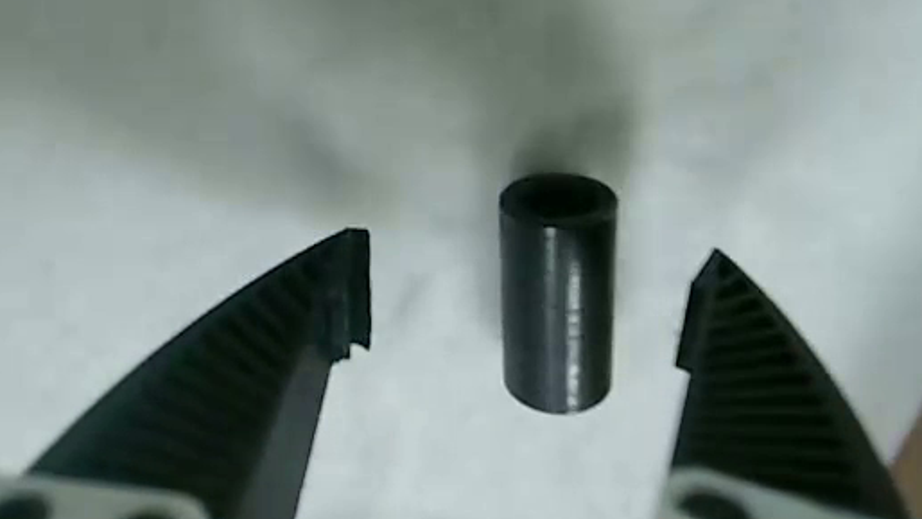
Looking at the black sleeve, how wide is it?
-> 0.7 inches
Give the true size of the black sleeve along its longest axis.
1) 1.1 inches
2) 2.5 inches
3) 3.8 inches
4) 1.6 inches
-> 4
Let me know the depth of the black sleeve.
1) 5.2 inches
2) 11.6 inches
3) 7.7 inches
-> 1
